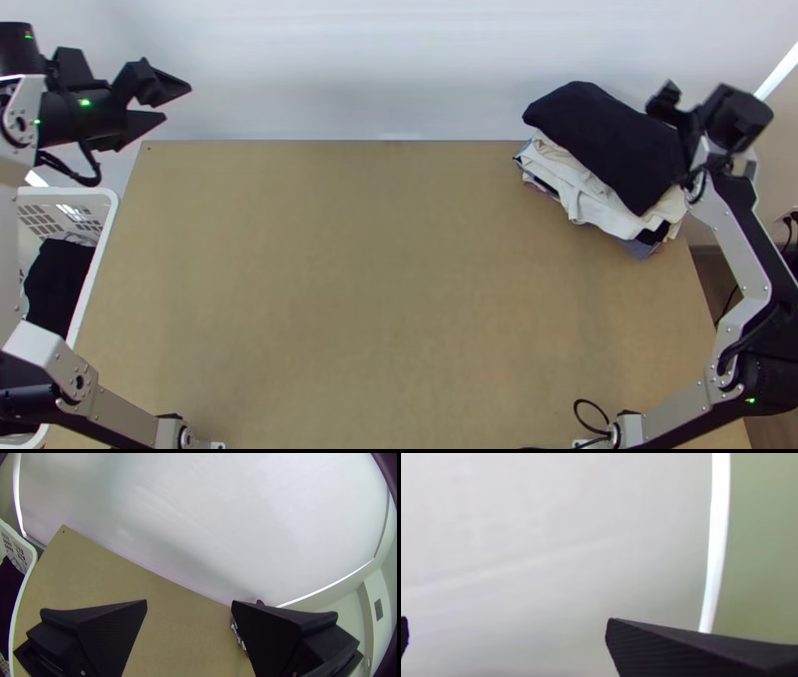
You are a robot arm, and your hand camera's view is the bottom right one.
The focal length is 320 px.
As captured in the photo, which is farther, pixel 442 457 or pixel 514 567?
pixel 514 567

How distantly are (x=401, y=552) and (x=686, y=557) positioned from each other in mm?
375

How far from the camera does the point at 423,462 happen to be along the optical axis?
0.808 ft

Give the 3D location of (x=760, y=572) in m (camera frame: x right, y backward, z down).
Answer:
(0.299, -0.541, 0.017)

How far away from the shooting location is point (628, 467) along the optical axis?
1.195ft

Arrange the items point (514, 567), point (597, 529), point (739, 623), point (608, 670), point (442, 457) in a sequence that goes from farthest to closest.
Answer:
point (739, 623), point (608, 670), point (597, 529), point (514, 567), point (442, 457)

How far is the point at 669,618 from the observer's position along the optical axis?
493 millimetres

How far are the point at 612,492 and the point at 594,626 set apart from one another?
0.170 meters

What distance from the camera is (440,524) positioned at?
0.274 metres

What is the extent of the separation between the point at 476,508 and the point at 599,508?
13.8 centimetres

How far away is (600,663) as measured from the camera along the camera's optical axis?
1.465ft

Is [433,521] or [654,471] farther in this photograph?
[654,471]

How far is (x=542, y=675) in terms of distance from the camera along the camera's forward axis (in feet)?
1.312

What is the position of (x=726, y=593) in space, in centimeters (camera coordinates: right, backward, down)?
(23.0, -54.6, 5.0)

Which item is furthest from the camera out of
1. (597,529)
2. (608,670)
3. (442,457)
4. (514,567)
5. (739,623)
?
(739,623)

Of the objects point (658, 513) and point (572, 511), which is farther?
point (658, 513)

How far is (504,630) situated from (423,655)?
0.096 meters

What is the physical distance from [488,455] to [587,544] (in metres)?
0.150

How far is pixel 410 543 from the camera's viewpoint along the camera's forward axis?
263 mm

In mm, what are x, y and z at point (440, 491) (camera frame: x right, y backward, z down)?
(-144, -263, -68)

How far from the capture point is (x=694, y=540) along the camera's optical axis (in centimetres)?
46.4

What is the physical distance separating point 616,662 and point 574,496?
10.12 inches

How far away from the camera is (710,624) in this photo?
0.574 m
